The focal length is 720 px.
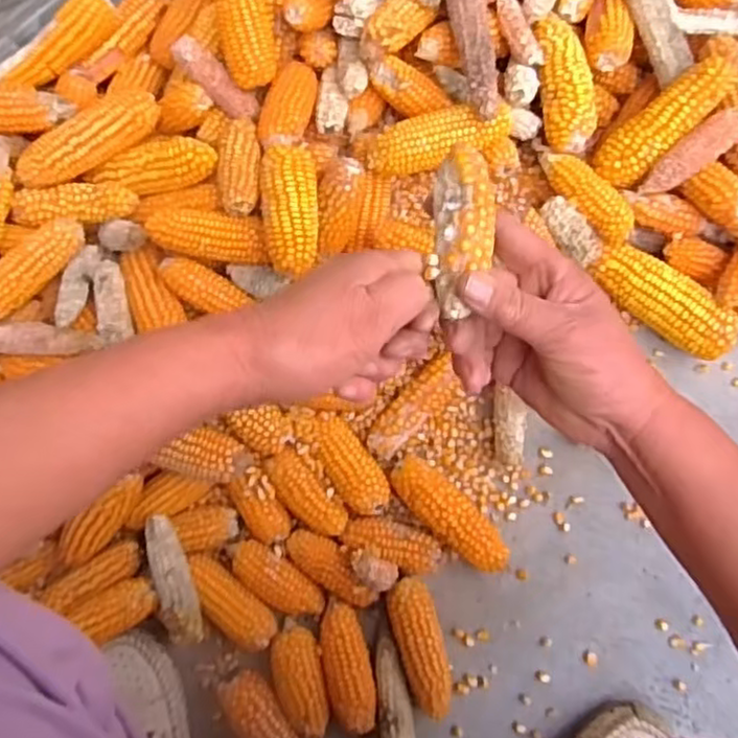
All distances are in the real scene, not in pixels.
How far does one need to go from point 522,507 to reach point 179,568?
28.5cm

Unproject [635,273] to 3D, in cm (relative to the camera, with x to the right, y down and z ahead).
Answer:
(21.8, -7.9, 58.0)

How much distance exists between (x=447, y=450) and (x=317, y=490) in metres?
0.117

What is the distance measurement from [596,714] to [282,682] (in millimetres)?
252

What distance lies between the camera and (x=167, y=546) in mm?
587

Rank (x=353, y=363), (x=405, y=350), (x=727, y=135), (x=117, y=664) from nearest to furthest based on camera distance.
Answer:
(x=353, y=363) → (x=405, y=350) → (x=727, y=135) → (x=117, y=664)

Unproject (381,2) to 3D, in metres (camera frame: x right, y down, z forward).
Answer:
(0.010, -0.300, 0.570)

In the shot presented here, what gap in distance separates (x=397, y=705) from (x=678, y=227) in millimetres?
448

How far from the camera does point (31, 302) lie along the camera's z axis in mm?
593

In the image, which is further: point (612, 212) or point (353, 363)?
point (612, 212)

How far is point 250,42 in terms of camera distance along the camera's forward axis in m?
0.560

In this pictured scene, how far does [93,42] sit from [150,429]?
1.460 feet

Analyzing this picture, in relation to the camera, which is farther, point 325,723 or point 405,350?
point 325,723

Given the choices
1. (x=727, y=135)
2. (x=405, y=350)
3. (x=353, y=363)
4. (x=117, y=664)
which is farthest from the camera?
(x=117, y=664)

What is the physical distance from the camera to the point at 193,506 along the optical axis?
0.625m

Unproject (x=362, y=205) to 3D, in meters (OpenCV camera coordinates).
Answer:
(-0.006, -0.138, 0.597)

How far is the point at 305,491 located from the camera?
60.1 cm

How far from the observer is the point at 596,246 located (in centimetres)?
57.0

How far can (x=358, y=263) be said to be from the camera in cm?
32.9

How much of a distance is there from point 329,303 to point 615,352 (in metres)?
0.148

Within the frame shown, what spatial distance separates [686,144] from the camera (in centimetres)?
55.1

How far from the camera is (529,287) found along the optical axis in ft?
1.251

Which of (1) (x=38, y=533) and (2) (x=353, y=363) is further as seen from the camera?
(2) (x=353, y=363)
